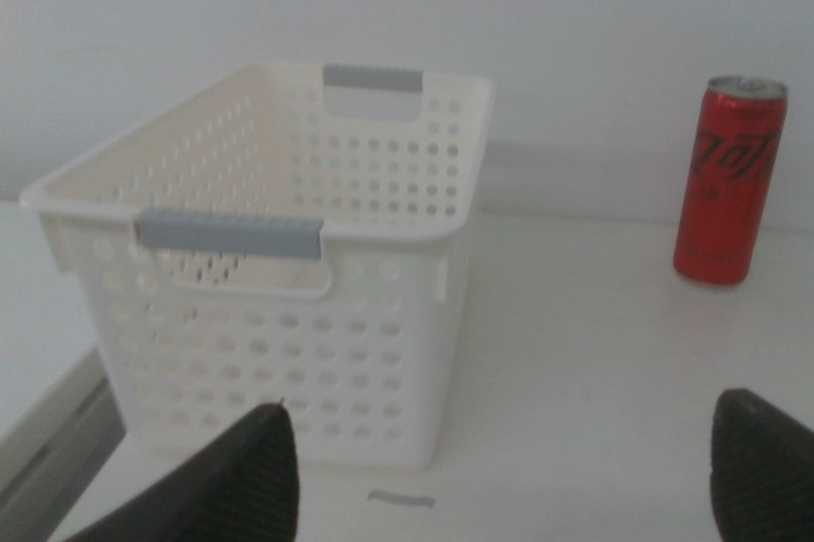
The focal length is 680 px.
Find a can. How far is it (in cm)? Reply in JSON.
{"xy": [745, 100], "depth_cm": 44.1}
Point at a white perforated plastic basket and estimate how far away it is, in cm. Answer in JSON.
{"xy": [263, 306], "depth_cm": 28.8}
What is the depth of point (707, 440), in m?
0.382
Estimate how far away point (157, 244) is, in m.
0.274
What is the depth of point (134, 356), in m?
0.312
